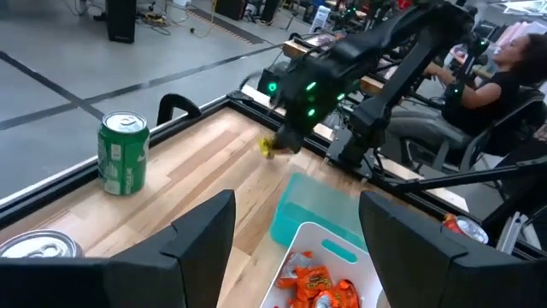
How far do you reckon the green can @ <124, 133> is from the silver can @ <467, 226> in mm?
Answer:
558 mm
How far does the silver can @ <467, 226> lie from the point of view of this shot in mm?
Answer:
468 mm
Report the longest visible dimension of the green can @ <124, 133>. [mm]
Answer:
126 mm
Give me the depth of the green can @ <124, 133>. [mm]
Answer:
363 mm
